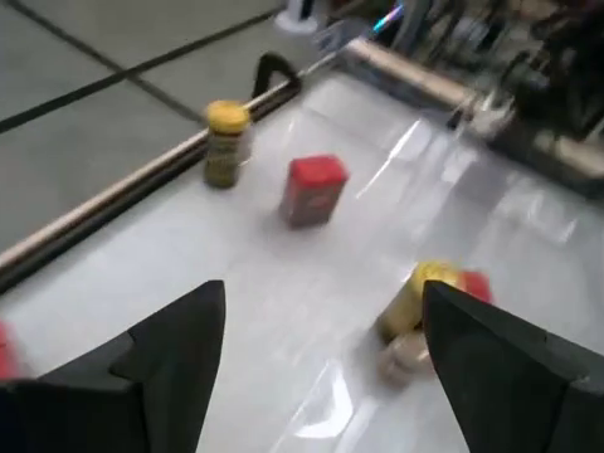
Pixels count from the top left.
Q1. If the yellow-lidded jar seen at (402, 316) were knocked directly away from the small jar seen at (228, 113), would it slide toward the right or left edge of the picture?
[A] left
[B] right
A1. [B]

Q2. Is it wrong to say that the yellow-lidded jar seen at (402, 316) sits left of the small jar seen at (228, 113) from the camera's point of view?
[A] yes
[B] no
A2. [A]

